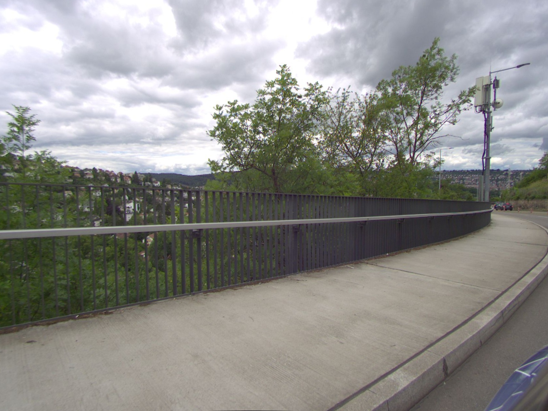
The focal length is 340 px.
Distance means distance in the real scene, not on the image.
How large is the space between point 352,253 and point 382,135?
7.12 m

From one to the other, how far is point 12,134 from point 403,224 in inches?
323

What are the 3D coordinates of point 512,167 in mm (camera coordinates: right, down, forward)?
(55238, -8603, 82657)

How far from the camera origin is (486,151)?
2422 cm

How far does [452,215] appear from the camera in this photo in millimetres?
11659

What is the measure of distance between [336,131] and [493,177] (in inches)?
716

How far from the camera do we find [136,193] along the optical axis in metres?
3.75

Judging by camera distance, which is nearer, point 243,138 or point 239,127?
point 243,138

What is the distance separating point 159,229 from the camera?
3896 mm

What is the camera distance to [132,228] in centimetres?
358

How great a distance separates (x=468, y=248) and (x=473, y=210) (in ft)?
15.8

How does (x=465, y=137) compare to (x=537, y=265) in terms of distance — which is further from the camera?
(x=465, y=137)

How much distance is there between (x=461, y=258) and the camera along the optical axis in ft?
25.9

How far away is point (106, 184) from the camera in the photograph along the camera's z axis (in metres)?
3.47

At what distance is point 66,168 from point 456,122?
13.3m

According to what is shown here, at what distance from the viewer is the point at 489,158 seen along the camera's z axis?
24264 mm

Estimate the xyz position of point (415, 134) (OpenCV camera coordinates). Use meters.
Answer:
(4.86, -2.37, 12.05)

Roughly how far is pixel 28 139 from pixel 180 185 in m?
2.45

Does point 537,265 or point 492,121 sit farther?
point 492,121

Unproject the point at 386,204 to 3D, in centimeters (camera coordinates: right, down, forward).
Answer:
(257, -3, 798)

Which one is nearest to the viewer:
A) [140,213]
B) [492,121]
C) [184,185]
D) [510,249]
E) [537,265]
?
[140,213]

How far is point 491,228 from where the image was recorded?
53.4 ft

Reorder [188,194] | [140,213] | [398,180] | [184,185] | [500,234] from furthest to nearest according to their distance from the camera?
[500,234] > [398,180] > [188,194] > [184,185] > [140,213]
